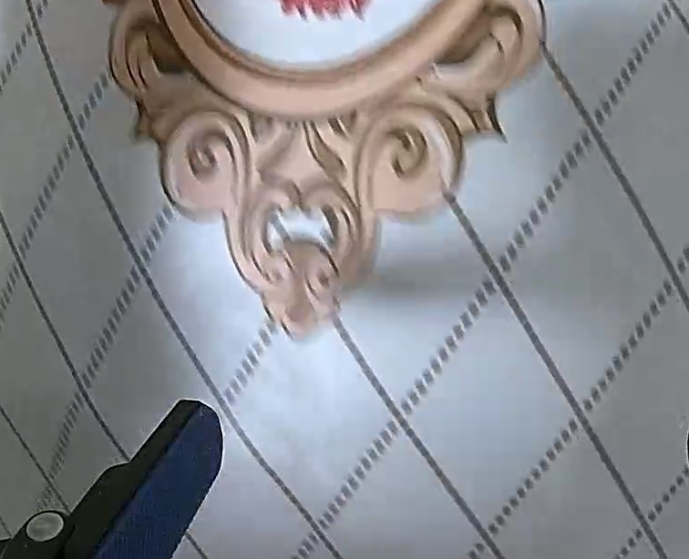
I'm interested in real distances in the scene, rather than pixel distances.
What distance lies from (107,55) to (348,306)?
13.9 centimetres

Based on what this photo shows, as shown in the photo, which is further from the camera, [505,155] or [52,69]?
[52,69]

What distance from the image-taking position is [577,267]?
182mm

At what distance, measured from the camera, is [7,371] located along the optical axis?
22.6 cm

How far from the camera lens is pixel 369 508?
0.20 meters

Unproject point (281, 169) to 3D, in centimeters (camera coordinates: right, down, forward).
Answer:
(-2.3, -3.8, 19.4)

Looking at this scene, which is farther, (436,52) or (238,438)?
(238,438)

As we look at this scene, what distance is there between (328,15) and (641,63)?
11.4 centimetres

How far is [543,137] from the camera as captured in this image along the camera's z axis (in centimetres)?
17.9

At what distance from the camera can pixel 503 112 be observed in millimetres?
180

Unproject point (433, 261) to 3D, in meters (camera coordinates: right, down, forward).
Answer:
(0.030, -0.006, 0.190)

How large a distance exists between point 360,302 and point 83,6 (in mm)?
170

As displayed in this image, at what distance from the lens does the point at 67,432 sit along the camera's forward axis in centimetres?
22.4

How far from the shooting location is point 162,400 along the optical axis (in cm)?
21.3

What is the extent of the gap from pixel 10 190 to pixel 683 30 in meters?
0.28

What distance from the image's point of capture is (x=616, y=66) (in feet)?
0.56

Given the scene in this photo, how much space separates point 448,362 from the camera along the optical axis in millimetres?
193

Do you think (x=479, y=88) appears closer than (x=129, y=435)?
Yes

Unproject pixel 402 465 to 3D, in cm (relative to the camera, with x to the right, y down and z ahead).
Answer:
(2.0, 6.9, 20.1)

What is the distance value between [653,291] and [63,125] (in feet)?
0.79

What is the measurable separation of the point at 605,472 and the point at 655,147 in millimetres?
124
